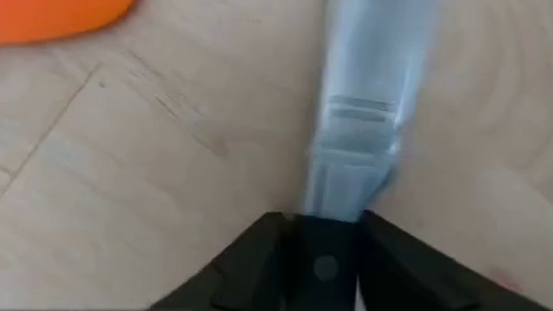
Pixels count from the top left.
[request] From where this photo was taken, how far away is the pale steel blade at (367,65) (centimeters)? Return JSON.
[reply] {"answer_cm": 8.8}
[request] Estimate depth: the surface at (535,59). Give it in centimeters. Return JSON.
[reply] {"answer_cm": 9.7}
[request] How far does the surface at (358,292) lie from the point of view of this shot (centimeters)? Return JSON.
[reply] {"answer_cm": 9.7}
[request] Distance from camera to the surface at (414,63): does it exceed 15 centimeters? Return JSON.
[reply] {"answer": false}
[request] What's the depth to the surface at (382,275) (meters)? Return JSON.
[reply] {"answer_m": 0.081}
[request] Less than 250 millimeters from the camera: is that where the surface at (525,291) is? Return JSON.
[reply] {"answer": true}
